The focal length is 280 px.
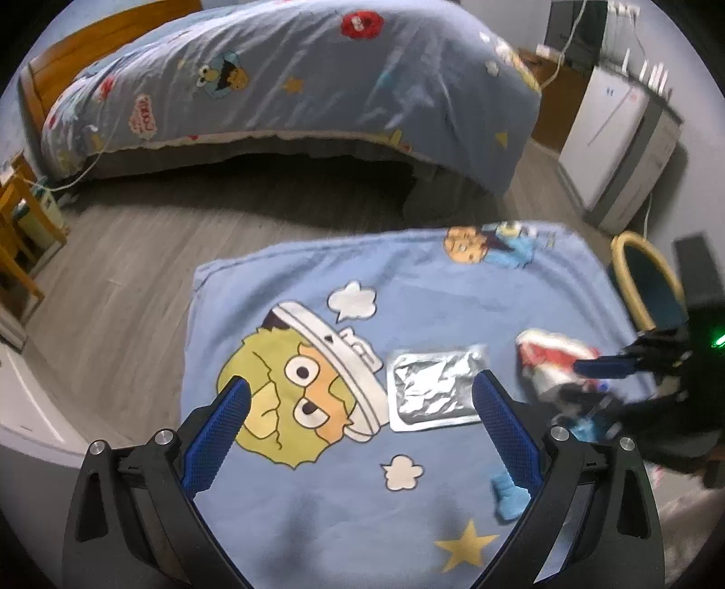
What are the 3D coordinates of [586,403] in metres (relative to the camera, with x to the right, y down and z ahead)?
(0.180, 0.084, 0.160)

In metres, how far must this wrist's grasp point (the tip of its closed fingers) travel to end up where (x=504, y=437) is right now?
0.07

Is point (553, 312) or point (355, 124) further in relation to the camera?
point (355, 124)

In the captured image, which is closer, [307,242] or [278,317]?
[278,317]

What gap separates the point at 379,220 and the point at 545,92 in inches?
46.56

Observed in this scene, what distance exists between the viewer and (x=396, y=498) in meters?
0.17

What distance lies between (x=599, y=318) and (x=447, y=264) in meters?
0.21

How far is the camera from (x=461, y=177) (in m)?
0.54

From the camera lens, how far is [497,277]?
0.28 m

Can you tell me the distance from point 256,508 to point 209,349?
0.468 feet

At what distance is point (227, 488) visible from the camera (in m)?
0.16

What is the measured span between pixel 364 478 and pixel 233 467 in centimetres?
10.4

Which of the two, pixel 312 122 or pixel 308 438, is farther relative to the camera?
pixel 312 122

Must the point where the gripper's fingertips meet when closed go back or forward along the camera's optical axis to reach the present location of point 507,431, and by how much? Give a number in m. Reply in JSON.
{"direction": "back", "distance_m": 0.054}

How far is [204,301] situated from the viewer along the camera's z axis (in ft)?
0.83

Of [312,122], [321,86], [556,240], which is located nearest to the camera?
[556,240]

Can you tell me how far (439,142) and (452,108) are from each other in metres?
0.07

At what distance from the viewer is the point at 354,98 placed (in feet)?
1.38

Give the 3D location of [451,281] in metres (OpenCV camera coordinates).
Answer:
(0.092, -0.019, 0.279)

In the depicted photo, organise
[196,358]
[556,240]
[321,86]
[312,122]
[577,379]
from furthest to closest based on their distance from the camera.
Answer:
[312,122], [321,86], [556,240], [196,358], [577,379]

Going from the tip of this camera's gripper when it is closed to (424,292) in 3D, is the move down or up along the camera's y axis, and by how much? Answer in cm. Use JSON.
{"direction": "up", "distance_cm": 4.2}

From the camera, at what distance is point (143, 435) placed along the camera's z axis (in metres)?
0.36

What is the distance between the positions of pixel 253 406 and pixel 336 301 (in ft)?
0.39

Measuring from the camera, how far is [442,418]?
0.21 metres

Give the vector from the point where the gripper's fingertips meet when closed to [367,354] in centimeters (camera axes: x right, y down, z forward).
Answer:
(0.4, 1.1, 10.4)

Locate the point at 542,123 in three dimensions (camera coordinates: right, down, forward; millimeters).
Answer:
(914, -900, 984)

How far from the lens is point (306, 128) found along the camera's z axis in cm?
47.7
